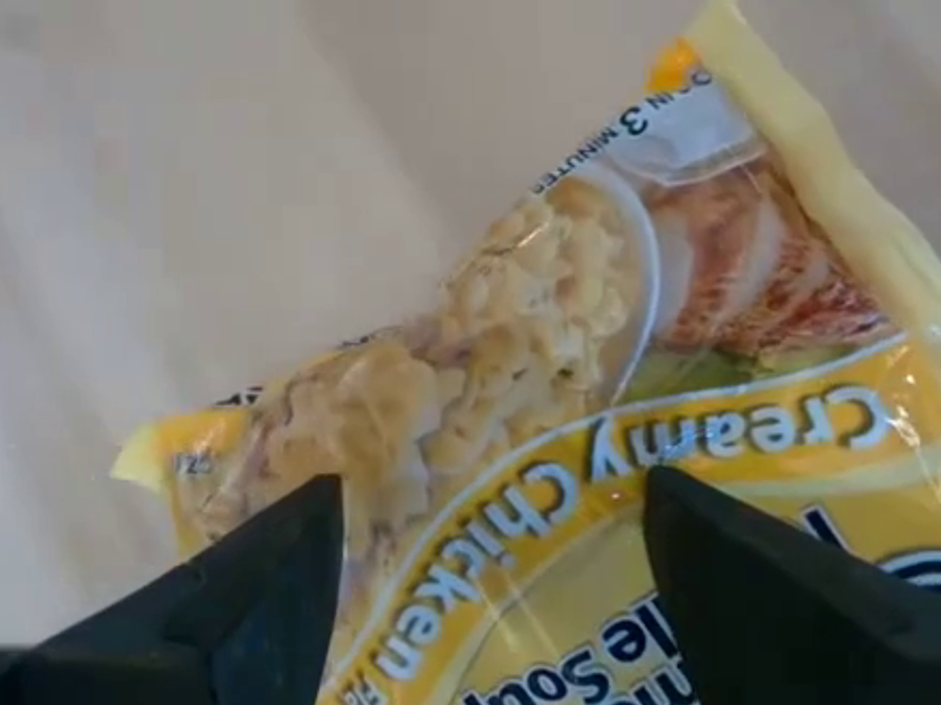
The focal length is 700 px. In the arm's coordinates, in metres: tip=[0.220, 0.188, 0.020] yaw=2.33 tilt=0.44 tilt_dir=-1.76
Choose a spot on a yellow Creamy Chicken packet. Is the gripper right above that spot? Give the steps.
Yellow Creamy Chicken packet: pixel (609, 429)
Going straight down, the gripper lands at: (502, 503)
Error right in the picture ≈ 0.017 m
Error up in the picture ≈ 0.012 m
Picture right, in the arm's axes = (cos(yaw), sin(yaw)) = (cos(2.33), sin(2.33)) = (-0.688, 0.725)
Picture up, in the arm's axes = (-sin(yaw), cos(yaw)) = (-0.725, -0.688)
Move = error right × picture right + error up × picture up = 0.017 × (-0.688, 0.725) + 0.012 × (-0.725, -0.688) = (-0.020, 0.004) m
Goal = tip + move = (0.220, 0.188) + (-0.020, 0.004) = (0.200, 0.192) m
Distance to move = √((-0.020)² + 0.004²) = 0.02040 m
Lined up (within 0.02 m)? 0.02040 ≥ 0.02, so no
